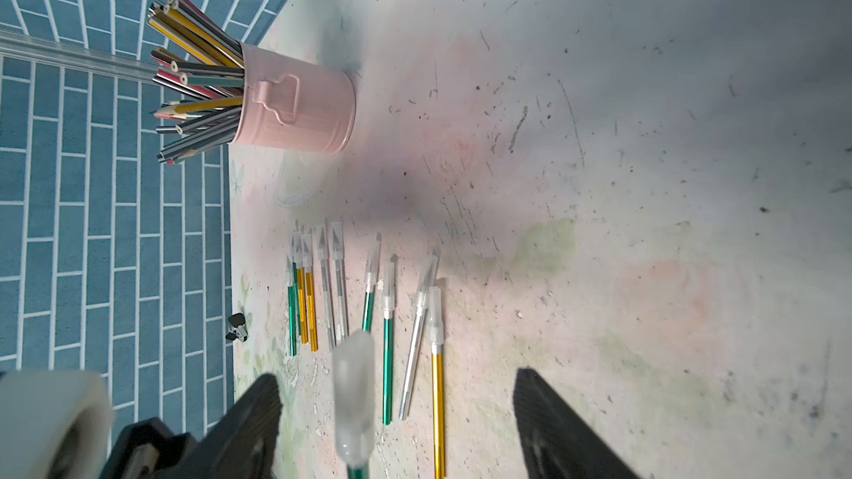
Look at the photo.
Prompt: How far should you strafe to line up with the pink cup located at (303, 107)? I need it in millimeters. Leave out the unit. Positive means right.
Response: -86

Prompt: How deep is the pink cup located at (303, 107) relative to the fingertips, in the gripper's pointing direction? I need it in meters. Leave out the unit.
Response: 0.260

